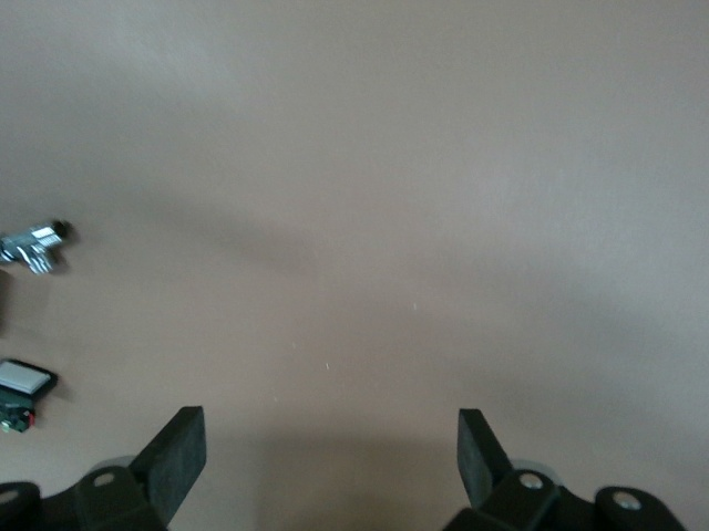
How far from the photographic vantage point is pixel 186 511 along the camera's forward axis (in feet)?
1.412

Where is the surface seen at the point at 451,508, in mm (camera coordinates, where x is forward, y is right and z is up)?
(429, 94, -240)

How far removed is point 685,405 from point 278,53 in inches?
18.64

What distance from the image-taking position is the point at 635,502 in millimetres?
94

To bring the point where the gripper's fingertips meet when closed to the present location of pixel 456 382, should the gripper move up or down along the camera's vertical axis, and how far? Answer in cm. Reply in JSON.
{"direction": "down", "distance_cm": 4.0}

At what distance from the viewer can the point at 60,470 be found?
16.47 inches

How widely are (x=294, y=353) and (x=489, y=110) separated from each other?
0.261 metres

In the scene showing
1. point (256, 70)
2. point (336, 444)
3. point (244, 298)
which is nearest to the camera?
point (256, 70)

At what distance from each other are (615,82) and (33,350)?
542 mm

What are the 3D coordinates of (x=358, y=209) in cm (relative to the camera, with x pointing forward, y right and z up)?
(35.3, 0.0, 5.0)

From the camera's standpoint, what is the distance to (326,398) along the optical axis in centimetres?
39.7

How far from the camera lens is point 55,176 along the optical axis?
0.347 metres

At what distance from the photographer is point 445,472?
0.418 metres

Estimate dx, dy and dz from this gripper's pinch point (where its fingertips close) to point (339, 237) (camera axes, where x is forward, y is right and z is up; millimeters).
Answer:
(195, -5, 90)

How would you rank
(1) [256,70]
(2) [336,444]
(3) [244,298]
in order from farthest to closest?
(2) [336,444] > (3) [244,298] > (1) [256,70]

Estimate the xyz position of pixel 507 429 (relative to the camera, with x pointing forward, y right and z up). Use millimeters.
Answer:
(405, 142, -152)

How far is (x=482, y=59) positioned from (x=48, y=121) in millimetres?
342

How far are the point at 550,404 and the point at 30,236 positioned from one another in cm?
47.2

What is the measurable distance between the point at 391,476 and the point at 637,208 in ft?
1.078

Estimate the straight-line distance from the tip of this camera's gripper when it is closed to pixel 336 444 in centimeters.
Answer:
26.7

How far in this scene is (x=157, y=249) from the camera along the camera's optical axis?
1.189ft

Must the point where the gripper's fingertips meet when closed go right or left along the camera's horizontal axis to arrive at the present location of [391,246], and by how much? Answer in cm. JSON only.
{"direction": "right", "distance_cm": 3.8}

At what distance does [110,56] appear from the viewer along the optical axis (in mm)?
325

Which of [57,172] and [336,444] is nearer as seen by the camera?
[57,172]

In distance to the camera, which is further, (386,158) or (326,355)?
(326,355)

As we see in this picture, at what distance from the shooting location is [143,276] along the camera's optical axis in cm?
36.8
